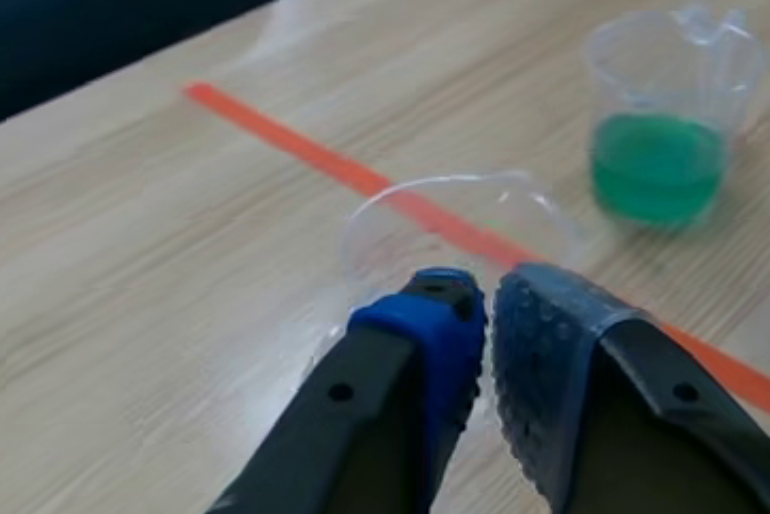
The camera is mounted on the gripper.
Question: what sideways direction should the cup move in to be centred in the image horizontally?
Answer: Left.

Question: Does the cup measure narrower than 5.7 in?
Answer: Yes.

